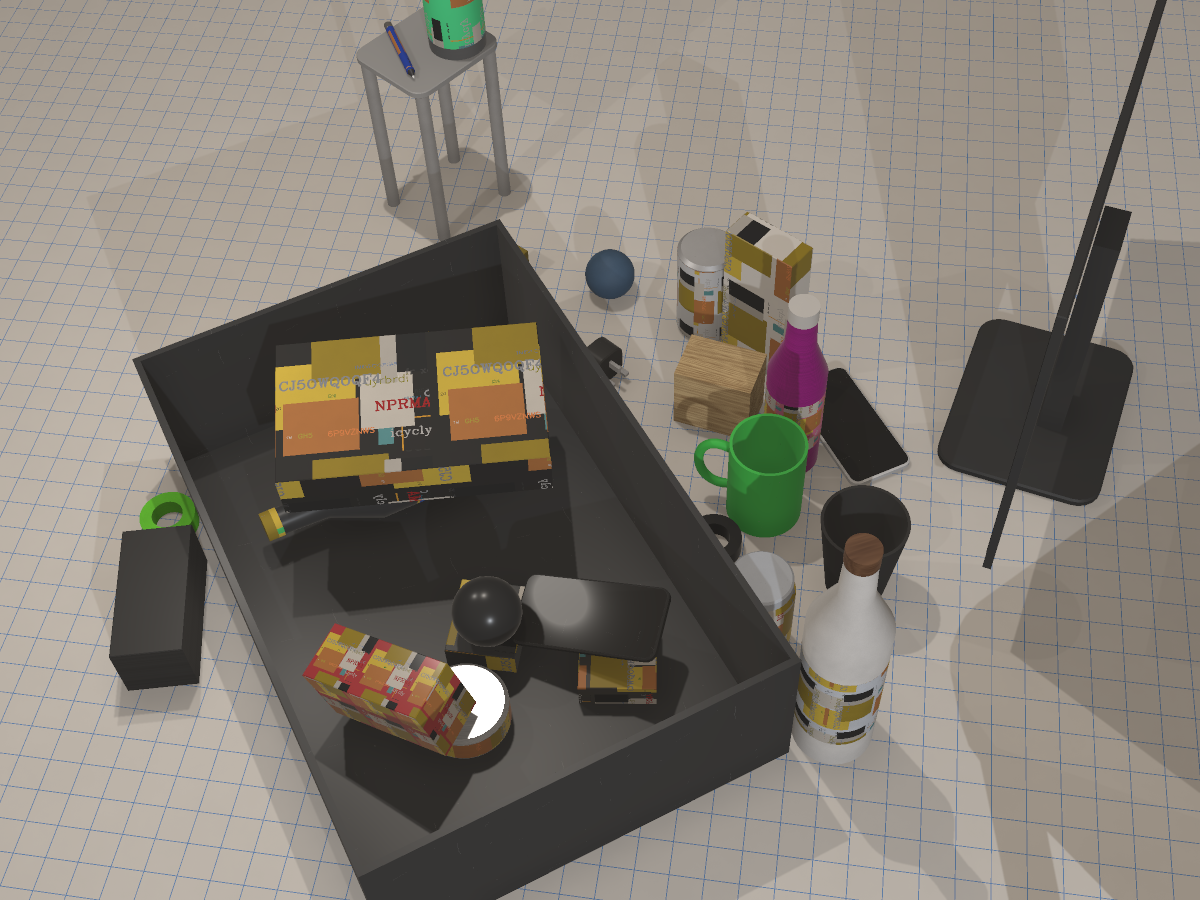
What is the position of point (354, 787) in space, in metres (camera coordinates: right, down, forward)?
(-0.225, 0.310, 1.422)

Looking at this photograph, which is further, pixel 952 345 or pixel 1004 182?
pixel 1004 182

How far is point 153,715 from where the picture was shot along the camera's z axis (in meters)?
1.478

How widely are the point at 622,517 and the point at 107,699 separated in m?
0.536

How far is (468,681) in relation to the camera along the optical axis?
1445 millimetres

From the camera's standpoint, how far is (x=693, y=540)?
4.660ft

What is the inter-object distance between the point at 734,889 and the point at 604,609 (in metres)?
0.278

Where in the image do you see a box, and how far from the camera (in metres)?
(410,417), 1.483 metres

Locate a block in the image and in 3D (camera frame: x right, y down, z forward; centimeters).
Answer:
(718,385), at (12.2, -6.7, 159.7)

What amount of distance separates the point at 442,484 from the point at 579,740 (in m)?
0.274

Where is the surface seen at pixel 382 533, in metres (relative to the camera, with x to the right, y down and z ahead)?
(-0.224, 0.086, 1.592)

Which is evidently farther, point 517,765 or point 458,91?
point 458,91

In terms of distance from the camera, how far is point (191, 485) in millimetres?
1429

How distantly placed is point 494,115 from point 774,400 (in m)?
0.514

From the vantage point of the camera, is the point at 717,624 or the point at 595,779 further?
the point at 717,624

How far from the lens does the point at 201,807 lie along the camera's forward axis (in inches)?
55.86

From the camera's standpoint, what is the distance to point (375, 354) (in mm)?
1522

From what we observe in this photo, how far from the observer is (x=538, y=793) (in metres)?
1.240

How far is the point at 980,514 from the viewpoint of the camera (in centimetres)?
158.4
